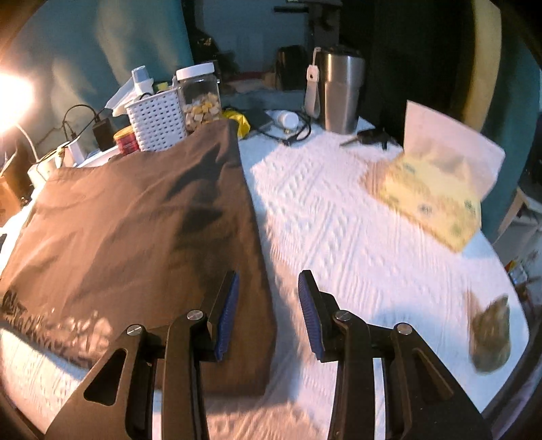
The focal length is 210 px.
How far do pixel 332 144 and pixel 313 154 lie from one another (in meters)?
0.051

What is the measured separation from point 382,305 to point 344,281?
39mm

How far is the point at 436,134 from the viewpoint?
0.466 feet

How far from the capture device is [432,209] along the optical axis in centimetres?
16.2

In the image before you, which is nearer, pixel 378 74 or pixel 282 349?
pixel 282 349

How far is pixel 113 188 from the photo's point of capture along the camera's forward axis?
249mm

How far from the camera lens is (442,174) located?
0.159 m

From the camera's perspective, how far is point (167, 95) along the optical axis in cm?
26.6

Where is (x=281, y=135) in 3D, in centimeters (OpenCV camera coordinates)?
(2.2, -14.8, 34.1)

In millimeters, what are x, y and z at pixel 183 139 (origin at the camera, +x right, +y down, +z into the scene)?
(-144, -139, 318)

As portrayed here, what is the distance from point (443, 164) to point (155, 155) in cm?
40.7

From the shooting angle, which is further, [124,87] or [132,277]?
[124,87]

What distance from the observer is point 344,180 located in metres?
0.247

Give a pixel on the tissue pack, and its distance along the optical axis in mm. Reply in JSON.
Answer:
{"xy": [431, 196], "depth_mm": 160}

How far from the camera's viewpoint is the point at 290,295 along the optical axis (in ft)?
0.504

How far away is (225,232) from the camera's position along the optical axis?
189mm

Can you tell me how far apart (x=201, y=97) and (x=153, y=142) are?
4.60 inches

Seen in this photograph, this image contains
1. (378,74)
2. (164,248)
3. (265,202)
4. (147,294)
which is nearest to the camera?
(147,294)
